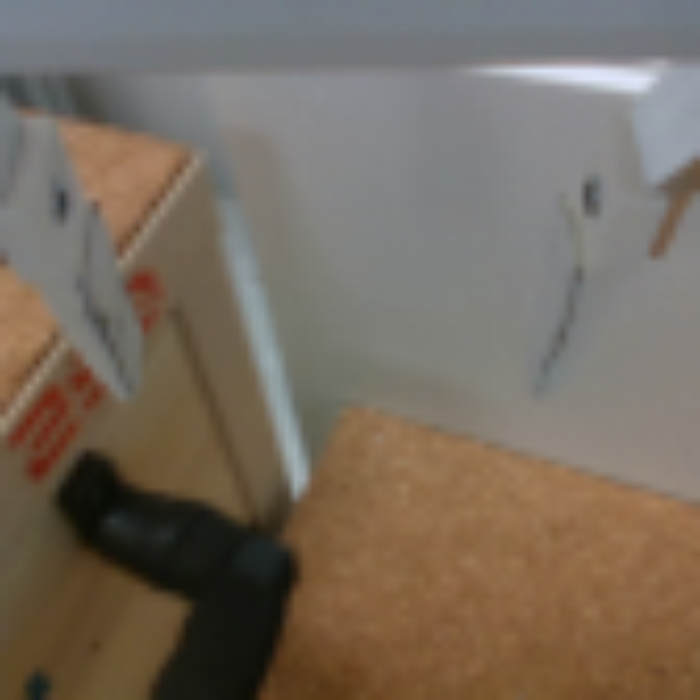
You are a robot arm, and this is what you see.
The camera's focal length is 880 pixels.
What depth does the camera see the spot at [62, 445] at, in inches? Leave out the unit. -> 11.0
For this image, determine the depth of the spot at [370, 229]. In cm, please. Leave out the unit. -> 38.1
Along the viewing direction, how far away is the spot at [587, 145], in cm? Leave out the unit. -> 31.8
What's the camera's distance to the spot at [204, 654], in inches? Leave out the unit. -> 10.8
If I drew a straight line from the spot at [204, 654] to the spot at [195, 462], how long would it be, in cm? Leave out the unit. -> 11.2
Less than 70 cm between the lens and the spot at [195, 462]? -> Yes
